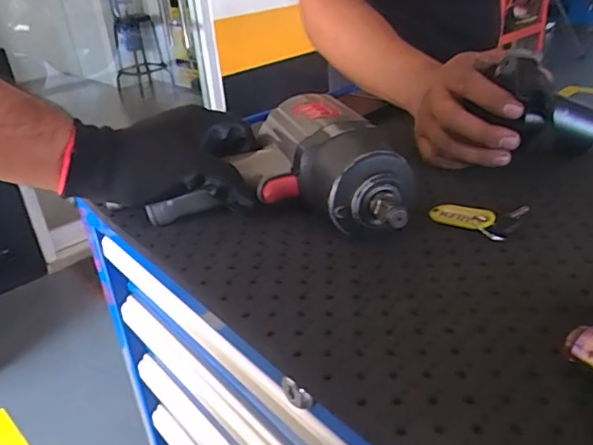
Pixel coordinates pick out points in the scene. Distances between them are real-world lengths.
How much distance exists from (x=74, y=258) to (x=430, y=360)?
2254 mm

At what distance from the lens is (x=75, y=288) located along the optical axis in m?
2.06

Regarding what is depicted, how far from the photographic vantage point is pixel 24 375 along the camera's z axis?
165.2 centimetres

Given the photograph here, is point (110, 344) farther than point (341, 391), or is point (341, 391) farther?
point (110, 344)

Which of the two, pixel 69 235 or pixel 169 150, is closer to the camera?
pixel 169 150

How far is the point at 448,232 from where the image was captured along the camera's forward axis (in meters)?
0.37

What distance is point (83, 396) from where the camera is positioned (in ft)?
5.15

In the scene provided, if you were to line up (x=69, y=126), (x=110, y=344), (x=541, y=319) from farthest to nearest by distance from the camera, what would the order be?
(x=110, y=344) > (x=69, y=126) > (x=541, y=319)

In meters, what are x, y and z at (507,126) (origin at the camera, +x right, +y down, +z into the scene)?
(0.169, -0.077, 0.424)

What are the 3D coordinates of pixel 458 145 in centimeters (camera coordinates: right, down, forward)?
(13.6, -6.5, 44.4)

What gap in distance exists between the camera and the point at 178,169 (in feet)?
1.21

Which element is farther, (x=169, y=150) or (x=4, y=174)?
(x=169, y=150)

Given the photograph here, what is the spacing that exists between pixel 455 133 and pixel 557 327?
20.3cm

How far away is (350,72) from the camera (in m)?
0.70

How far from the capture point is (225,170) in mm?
383

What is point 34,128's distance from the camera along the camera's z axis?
0.34m

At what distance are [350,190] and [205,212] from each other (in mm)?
122

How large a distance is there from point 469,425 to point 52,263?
7.539ft

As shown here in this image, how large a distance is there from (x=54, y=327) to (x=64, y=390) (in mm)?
281

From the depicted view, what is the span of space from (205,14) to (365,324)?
7.533 ft

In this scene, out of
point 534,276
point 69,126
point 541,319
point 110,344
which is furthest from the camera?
point 110,344

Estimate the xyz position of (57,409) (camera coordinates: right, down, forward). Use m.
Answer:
(-0.695, 0.544, 1.546)

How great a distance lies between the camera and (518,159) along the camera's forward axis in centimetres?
45.0
